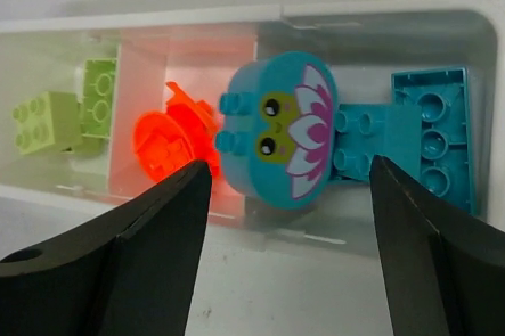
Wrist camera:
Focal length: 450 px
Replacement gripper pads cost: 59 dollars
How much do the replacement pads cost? 59 dollars
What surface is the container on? A plain whitish surface.
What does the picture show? A gripper is held over a divided container of green, orange-red and blue toy building blocks, one of them rounded with a face and petals.
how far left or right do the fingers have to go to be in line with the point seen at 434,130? Right: 6.0 centimetres.
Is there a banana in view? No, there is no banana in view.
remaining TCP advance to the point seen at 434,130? 3.3 centimetres.
